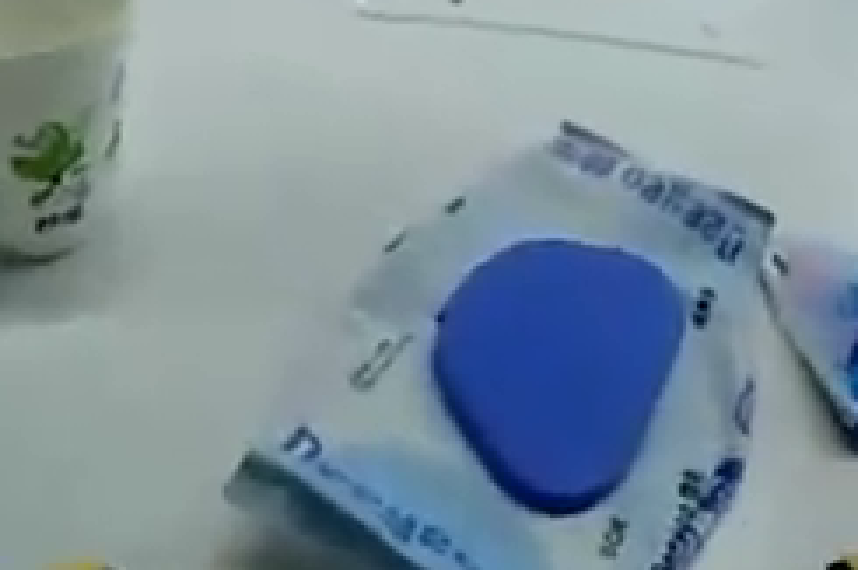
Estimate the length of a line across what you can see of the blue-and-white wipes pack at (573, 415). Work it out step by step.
Actual size ≈ 13.2 cm
Edges: (366, 279), (723, 514)
Apparent size = √((723 − 366)² + (514 − 279)²) = 427 px
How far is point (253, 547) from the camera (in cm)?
17.4
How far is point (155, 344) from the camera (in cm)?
21.0
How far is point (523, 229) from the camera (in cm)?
26.6
